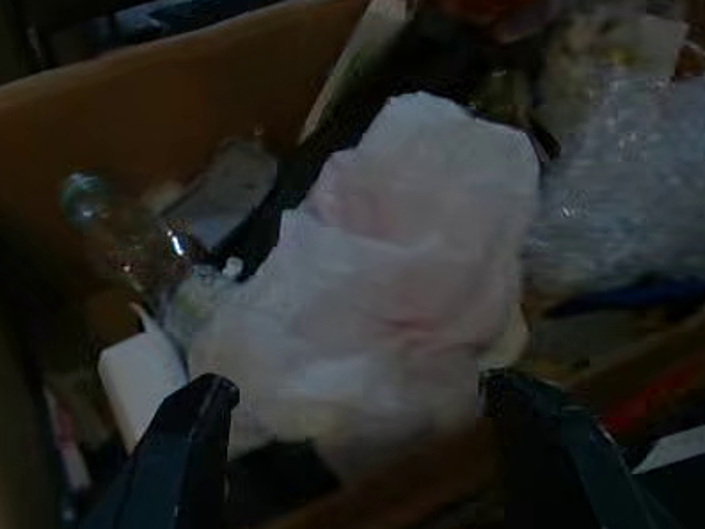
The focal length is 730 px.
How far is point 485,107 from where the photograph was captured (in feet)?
1.23

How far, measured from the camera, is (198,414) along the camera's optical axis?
0.297 ft

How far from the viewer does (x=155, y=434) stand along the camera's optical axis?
85 millimetres

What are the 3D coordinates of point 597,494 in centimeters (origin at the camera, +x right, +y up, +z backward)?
(2.6, -2.4, -7.7)

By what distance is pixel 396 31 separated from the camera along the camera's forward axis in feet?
1.41

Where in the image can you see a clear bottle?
(121, 231)

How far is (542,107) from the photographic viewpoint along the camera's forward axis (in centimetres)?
37.1

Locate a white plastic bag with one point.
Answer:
(386, 261)

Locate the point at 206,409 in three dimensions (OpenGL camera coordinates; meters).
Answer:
(-0.019, -0.019, -0.094)

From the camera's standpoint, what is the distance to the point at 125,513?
2.84 inches

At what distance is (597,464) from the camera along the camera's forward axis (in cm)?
8.0

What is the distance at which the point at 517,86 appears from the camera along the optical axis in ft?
1.25
